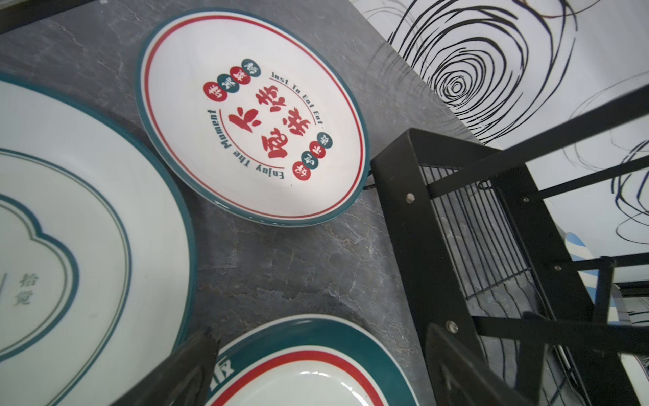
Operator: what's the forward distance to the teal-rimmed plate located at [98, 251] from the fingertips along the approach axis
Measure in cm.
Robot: ~3.9 centimeters
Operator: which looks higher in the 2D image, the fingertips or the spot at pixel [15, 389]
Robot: The fingertips
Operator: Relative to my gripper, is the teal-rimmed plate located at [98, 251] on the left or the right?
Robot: Left
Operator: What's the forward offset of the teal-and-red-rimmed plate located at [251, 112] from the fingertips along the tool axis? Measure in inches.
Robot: ~6.3 inches
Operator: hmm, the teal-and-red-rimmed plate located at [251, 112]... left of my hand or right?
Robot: Left
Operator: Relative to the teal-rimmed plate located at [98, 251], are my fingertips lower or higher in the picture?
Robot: Lower
